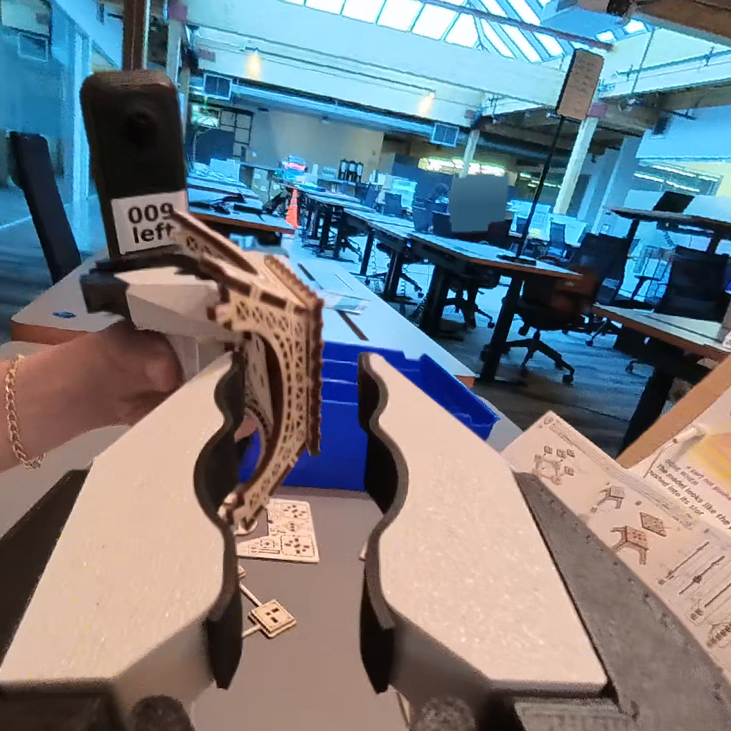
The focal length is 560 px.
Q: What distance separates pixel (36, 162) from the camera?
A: Estimated at 131.4 centimetres.
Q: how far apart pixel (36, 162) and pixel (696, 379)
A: approx 209.5 centimetres
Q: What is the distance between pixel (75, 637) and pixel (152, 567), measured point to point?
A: That's roughly 1.3 centimetres.
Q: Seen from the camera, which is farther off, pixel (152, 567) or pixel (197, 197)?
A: Pixel (197, 197) is further away.
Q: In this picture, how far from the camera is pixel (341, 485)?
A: Its depth is about 57.0 centimetres.
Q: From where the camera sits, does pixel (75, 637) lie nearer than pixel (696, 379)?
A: yes
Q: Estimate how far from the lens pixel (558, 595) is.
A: It's 7.4 centimetres away.
